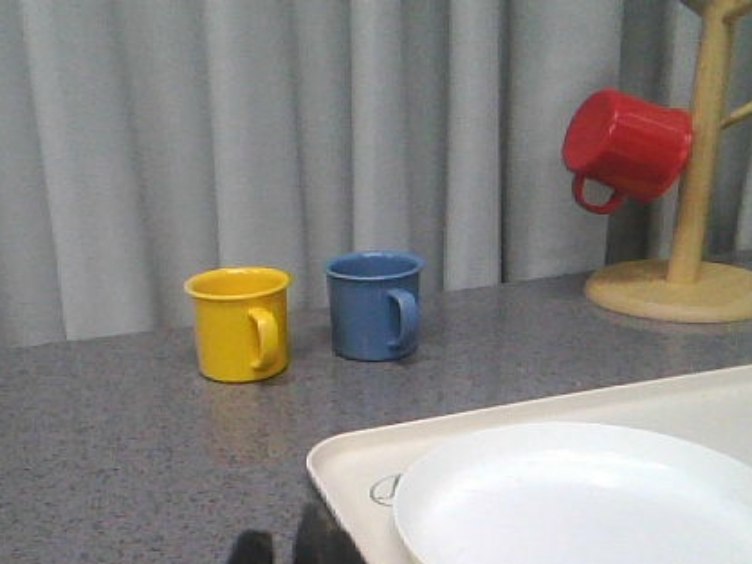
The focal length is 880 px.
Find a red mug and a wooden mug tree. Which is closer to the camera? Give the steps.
Red mug: pixel (628, 143), depth ≈ 67.1 cm
Wooden mug tree: pixel (684, 287), depth ≈ 75.7 cm
Comparison: 67.1 < 75.7
Closer: red mug
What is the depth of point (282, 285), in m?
0.64
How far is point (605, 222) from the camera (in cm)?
84.5
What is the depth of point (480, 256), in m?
0.82
